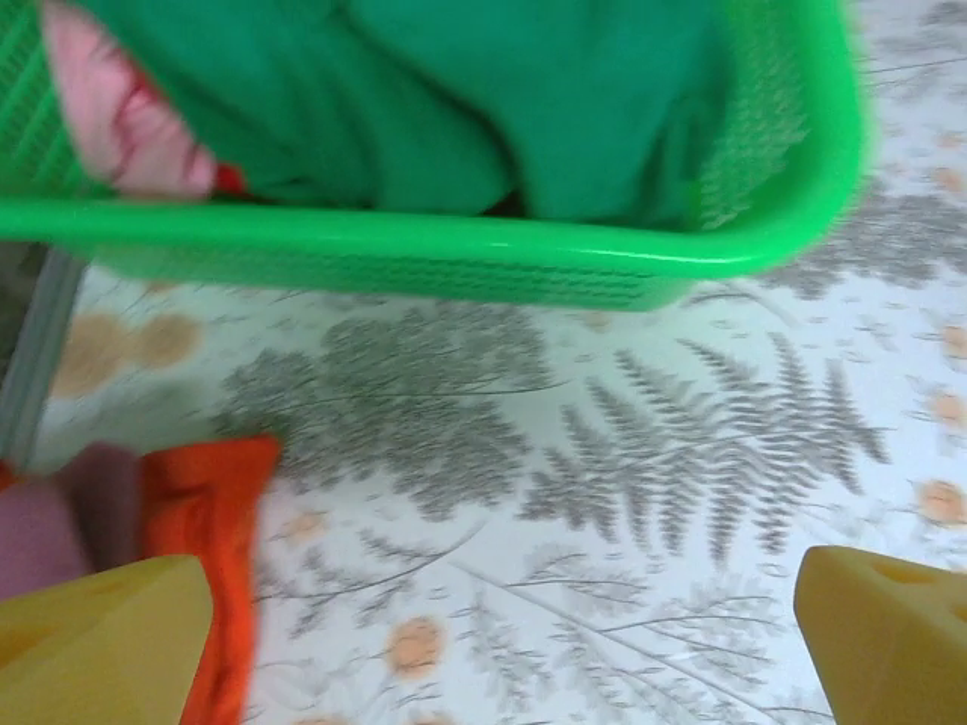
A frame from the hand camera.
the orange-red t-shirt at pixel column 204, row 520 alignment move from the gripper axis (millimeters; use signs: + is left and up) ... (+108, -76)
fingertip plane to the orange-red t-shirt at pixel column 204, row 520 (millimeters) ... 100
